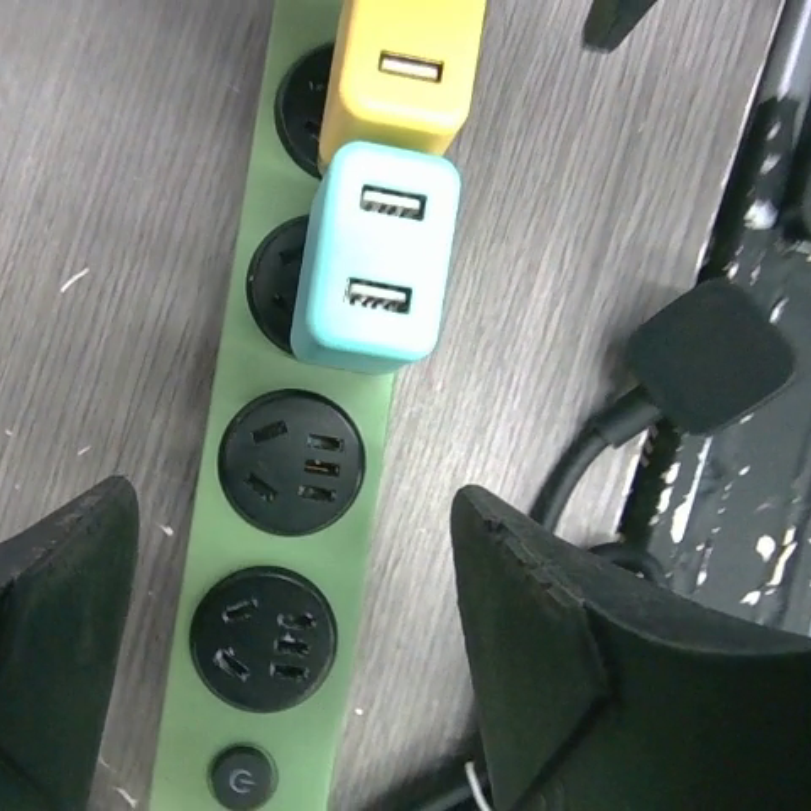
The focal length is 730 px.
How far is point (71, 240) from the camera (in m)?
0.208
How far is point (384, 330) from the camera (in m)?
0.137
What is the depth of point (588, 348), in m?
0.219
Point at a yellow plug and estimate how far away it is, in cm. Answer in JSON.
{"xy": [406, 43], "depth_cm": 13.8}
